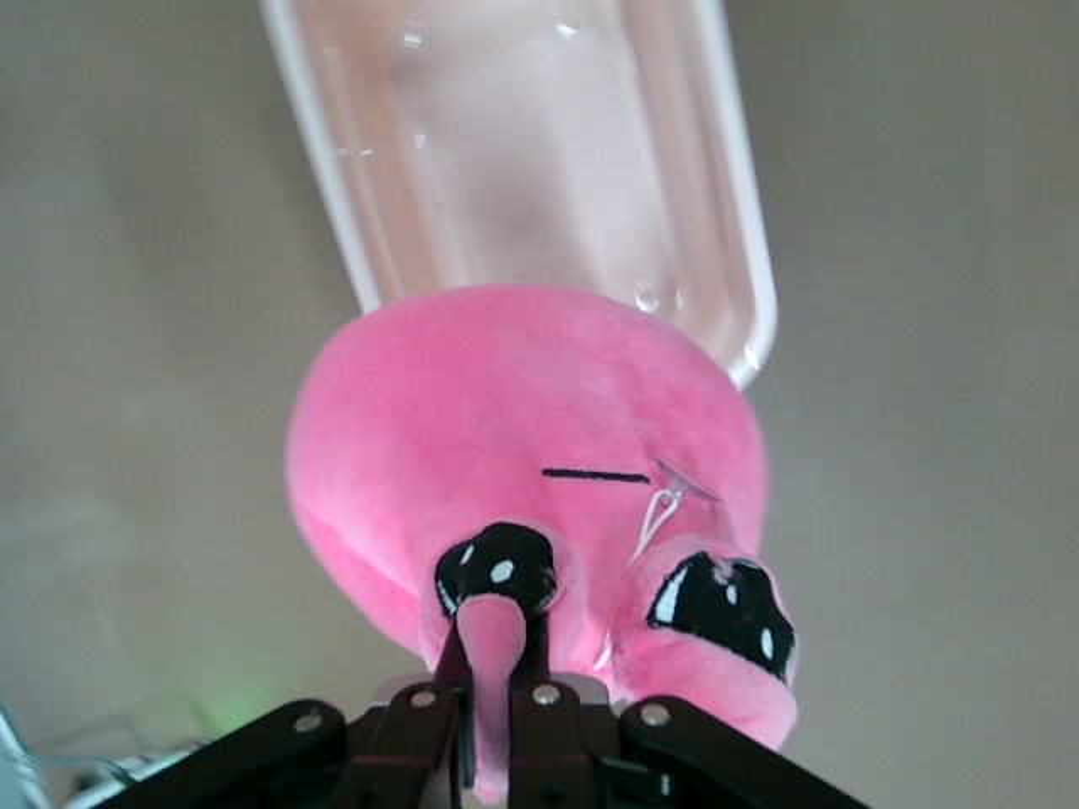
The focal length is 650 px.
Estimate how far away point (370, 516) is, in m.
0.20
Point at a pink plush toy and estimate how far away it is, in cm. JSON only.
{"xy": [511, 454], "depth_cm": 19.0}
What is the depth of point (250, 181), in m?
0.50
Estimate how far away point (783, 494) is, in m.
0.55
